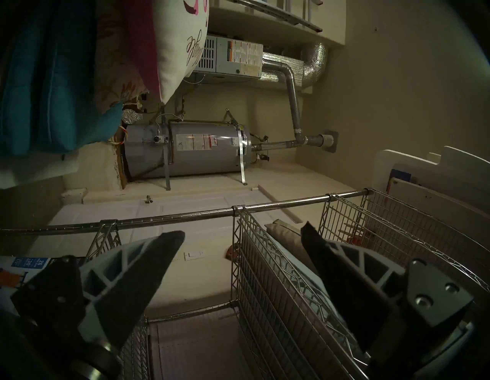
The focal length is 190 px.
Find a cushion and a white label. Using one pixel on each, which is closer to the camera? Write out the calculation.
Cushion: at (72, 123), depth ≈ 28.8 cm
White label: at (199, 141), depth ≈ 205.0 cm
Comparison: 28.8 < 205.0
Answer: cushion
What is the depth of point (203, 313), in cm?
65.8
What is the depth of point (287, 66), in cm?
200.7
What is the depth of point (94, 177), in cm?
162.1
